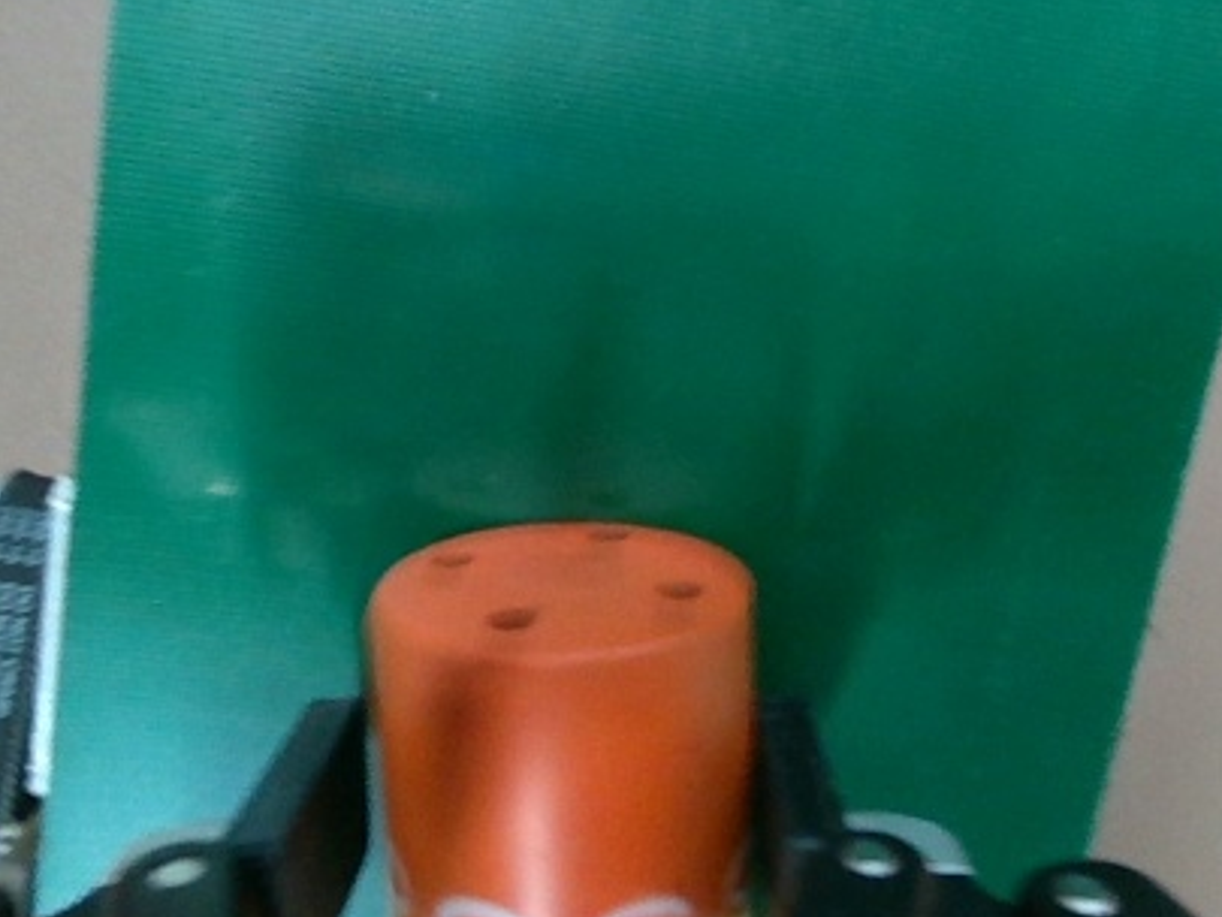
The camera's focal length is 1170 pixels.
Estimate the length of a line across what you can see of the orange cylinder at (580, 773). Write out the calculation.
True size ≈ 4.4 cm
Opposite edges: (375, 773), (752, 773)
Apparent size = 752 − 375 = 377 px
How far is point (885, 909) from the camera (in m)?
0.11
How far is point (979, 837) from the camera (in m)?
0.16
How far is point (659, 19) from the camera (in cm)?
14.3
